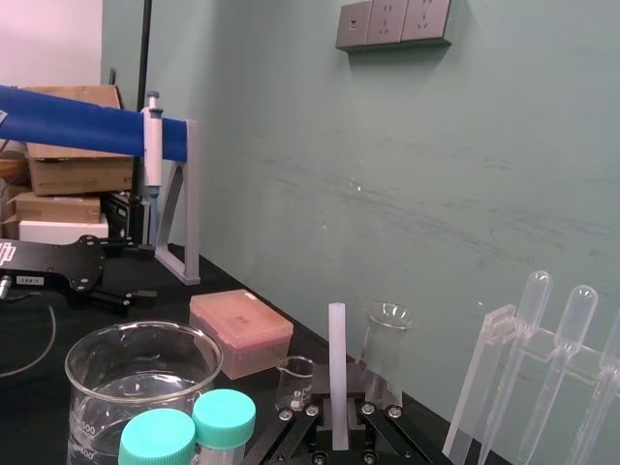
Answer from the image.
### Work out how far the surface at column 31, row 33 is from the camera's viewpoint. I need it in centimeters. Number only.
200.4

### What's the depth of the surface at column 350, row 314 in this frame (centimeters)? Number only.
88.1

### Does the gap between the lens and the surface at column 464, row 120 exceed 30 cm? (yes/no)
Yes

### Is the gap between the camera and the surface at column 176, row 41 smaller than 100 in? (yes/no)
Yes

